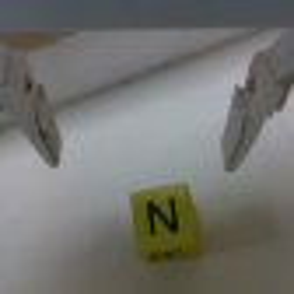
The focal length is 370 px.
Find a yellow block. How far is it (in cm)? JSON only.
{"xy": [162, 218], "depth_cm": 20.0}
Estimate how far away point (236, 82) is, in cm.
27.1
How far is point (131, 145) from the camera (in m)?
0.265
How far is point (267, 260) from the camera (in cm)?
21.0
